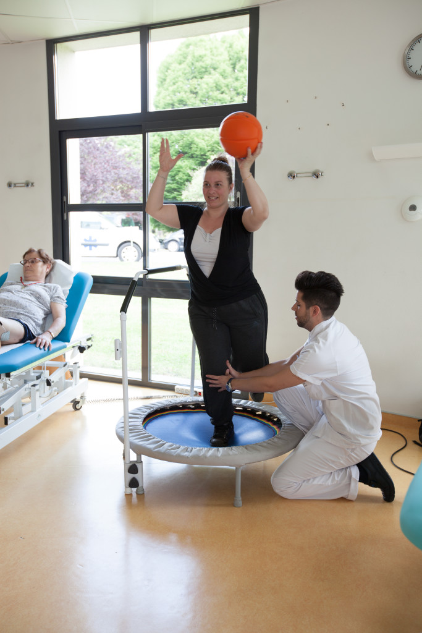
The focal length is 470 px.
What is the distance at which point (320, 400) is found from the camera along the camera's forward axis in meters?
2.37

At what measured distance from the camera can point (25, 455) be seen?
9.00 ft

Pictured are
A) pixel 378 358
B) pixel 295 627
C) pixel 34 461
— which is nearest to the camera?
pixel 295 627

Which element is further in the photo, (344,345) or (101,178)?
(101,178)

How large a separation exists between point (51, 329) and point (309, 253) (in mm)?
1825

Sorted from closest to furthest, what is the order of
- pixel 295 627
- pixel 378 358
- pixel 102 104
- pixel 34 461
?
1. pixel 295 627
2. pixel 34 461
3. pixel 378 358
4. pixel 102 104

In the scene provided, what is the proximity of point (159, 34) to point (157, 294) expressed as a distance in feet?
6.54

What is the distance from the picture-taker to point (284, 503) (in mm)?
2273

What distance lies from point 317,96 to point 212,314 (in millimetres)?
1804

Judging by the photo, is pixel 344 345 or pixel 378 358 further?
pixel 378 358

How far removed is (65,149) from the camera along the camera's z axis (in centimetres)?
403

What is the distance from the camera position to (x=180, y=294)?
3783mm

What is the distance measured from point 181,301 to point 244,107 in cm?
152

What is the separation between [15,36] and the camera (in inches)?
150

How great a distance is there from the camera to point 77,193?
411 cm

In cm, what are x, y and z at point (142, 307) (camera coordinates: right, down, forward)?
(-57, -7, 392)

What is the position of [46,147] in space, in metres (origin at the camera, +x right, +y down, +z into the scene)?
(-1.40, -1.44, 4.02)

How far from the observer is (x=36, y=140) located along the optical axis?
4.03 m

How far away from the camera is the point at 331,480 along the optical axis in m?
2.27

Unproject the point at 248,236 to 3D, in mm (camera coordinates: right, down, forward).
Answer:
(181, -391, 2311)

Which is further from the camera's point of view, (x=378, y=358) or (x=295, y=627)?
(x=378, y=358)

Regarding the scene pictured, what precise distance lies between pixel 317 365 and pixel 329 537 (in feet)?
2.38

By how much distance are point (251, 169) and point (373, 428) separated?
208 centimetres
